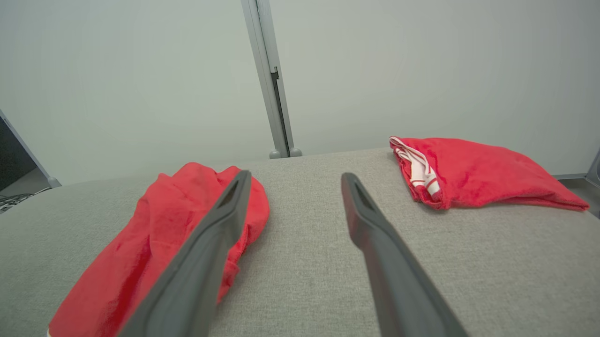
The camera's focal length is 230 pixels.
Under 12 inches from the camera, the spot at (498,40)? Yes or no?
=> no
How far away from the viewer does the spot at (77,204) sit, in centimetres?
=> 42.7 centimetres
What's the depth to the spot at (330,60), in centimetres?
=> 60.4 centimetres
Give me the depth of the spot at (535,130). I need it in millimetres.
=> 644 millimetres
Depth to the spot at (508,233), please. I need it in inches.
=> 9.2 inches
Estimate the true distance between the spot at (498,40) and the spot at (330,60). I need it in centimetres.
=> 41.6 centimetres
